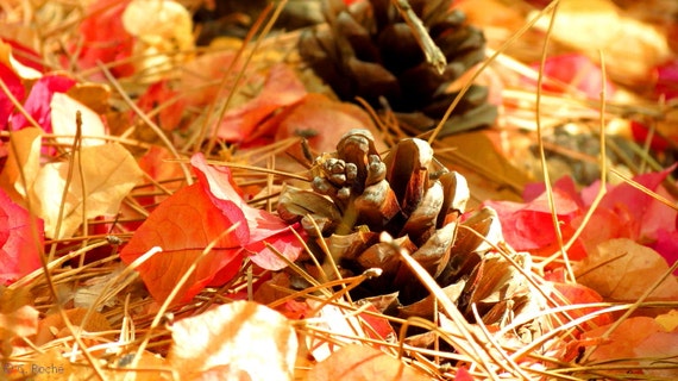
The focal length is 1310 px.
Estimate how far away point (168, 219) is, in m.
0.402
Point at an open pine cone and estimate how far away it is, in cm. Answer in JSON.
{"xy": [412, 223], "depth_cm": 38.8}
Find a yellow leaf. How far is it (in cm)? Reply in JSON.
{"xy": [95, 192], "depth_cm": 43.9}
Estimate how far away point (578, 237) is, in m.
0.455
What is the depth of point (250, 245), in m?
0.392
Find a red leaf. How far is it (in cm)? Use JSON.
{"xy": [188, 243], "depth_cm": 39.9}
